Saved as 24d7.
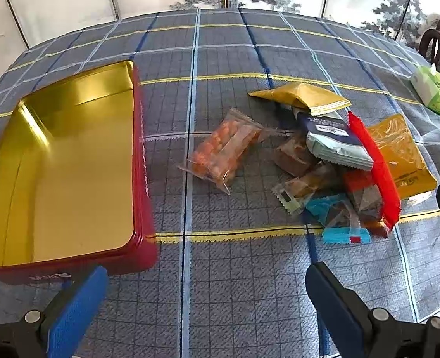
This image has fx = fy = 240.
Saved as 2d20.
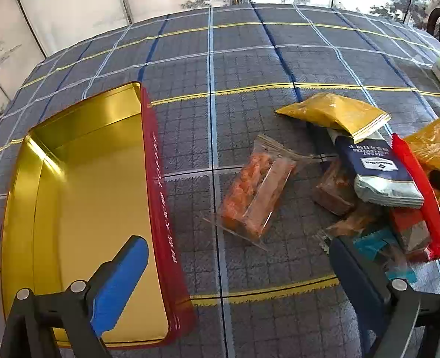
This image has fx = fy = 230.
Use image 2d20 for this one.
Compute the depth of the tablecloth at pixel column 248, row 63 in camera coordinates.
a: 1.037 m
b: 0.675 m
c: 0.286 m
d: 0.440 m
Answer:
c: 0.286 m
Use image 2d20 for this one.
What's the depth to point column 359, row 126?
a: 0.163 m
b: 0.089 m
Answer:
a: 0.163 m
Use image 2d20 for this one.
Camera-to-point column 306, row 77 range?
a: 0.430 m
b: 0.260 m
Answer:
b: 0.260 m
